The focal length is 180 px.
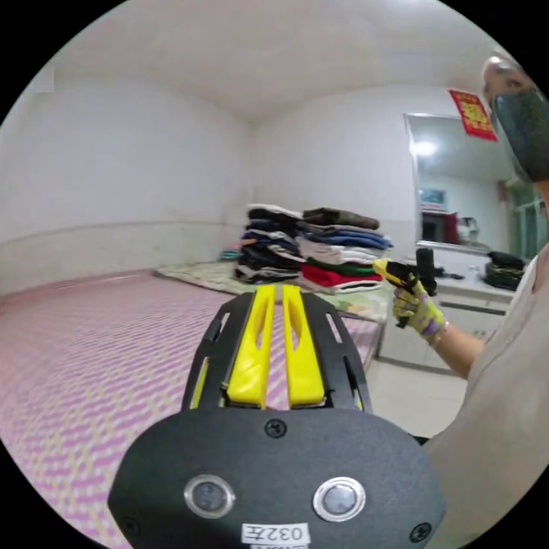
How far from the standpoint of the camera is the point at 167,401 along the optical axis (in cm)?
25.1

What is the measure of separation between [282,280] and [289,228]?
32.4 centimetres

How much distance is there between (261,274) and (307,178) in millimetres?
1528

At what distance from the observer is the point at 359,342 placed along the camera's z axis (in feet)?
1.474

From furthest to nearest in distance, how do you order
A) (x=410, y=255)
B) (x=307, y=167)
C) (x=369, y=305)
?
(x=307, y=167) > (x=410, y=255) > (x=369, y=305)

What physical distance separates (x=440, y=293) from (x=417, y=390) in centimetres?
73.6

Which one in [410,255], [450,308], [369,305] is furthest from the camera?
[410,255]

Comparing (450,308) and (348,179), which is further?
(348,179)

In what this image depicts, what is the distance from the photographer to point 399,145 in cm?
129.1

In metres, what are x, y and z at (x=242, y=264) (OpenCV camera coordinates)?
(-0.197, -0.061, 1.103)

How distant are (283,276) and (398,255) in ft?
4.014

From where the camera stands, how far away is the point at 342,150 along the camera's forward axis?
1.650 meters

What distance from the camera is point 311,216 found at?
0.833 metres

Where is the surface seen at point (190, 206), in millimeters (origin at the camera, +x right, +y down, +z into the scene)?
(-1016, -824, 2017)

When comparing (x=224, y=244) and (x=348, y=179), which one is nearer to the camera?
(x=348, y=179)

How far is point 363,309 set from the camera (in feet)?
2.008

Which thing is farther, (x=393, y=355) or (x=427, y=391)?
(x=393, y=355)

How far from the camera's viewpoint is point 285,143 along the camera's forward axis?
2035mm

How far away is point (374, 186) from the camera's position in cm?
155.2

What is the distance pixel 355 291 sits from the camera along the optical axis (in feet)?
2.508

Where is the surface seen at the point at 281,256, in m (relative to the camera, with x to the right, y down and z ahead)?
(0.043, -0.107, 1.091)

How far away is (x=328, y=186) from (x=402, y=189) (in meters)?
0.793

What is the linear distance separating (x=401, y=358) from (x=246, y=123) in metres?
3.465
